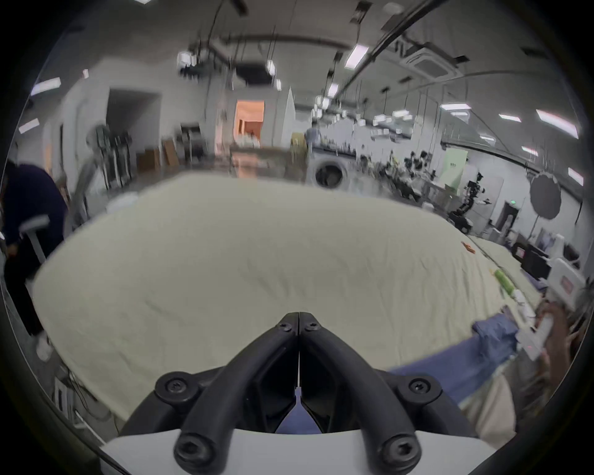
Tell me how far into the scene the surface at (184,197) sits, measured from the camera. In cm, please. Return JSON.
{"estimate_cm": 60.8}
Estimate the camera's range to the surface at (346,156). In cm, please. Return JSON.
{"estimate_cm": 197.7}
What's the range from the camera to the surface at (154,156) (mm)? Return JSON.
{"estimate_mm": 3472}
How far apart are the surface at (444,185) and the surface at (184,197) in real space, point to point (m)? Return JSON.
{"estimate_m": 6.045}
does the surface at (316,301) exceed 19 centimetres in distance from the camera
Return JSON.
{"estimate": true}
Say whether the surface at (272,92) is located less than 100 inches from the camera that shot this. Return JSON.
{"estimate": false}
